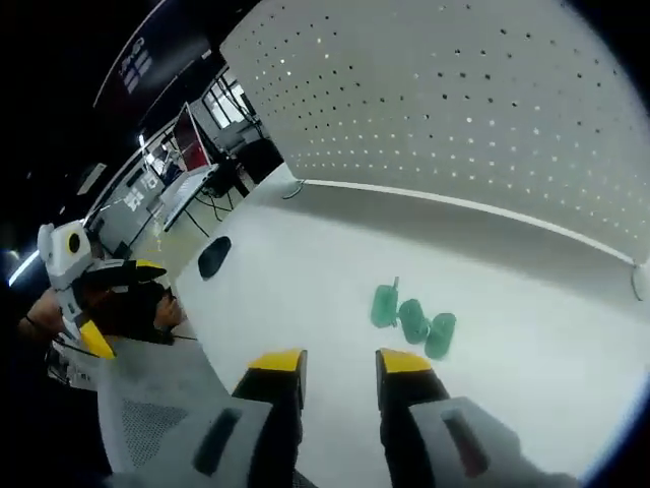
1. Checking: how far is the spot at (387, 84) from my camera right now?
0.186 metres
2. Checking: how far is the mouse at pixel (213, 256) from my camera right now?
0.386 metres
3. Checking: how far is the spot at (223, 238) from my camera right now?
0.419 metres
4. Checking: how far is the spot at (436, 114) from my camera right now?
0.184 metres
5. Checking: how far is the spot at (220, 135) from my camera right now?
3.479 metres
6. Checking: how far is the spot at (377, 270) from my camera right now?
0.250 metres
